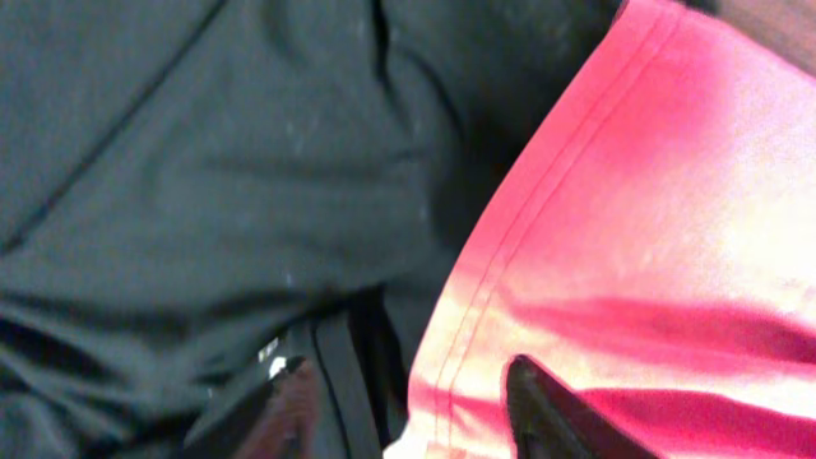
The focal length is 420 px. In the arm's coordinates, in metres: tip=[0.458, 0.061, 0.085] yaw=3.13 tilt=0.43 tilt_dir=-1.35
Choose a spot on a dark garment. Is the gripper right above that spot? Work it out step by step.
Dark garment: pixel (262, 145)
Where the gripper would land: (429, 300)
Offset right in the image ≈ -0.077 m
Offset up in the image ≈ 0.067 m
Image right, in the arm's axes = (cos(yaw), sin(yaw)) = (cos(3.13), sin(3.13)) = (-1.000, 0.012)
Image up, in the arm's axes = (-sin(yaw), cos(yaw)) = (-0.012, -1.000)
Move = offset right × image right + offset up × image up = -0.077 × (-1.000, 0.012) + 0.067 × (-0.012, -1.000) = (0.076, -0.068) m
Target = tip + move = (0.458, 0.061) + (0.076, -0.068) = (0.534, -0.007) m
Length of the move = √(0.076² + (-0.068)²) = 0.102 m
Lined up (within 0.02 m)? 0.102 ≥ 0.02, so no
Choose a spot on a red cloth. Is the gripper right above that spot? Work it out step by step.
Red cloth: pixel (633, 276)
Where the gripper would land: (429, 300)
Offset right in the image ≈ 0.078 m
Offset up in the image ≈ 0.014 m
Image right, in the arm's axes = (cos(yaw), sin(yaw)) = (cos(3.13), sin(3.13)) = (-1.000, 0.012)
Image up, in the arm's axes = (-sin(yaw), cos(yaw)) = (-0.012, -1.000)
Move = offset right × image right + offset up × image up = 0.078 × (-1.000, 0.012) + 0.014 × (-0.012, -1.000) = (-0.078, -0.013) m
Target = tip + move = (0.458, 0.061) + (-0.078, -0.013) = (0.380, 0.048) m
Length of the move = √((-0.078)² + (-0.013)²) = 0.079 m
Lined up (within 0.02 m)? 0.079 ≥ 0.02, so no
